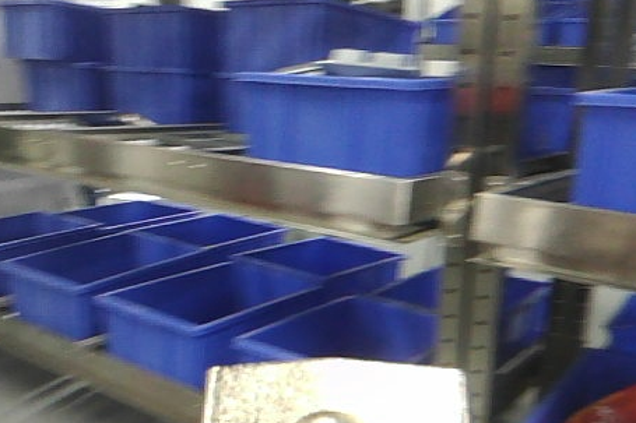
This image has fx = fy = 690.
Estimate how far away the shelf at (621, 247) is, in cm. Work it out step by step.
Actual size ~ 9.5 cm
Edges: (615, 286), (627, 214)
Size in the image = sqrt((627 - 615)**2 + (286 - 214)**2) = 73 px
Depth = focal length * actual size / size in the image = 690 * 9.5 / 73 = 89.8 cm
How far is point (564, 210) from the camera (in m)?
0.921
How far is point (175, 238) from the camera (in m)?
2.401
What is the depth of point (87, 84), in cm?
221.5
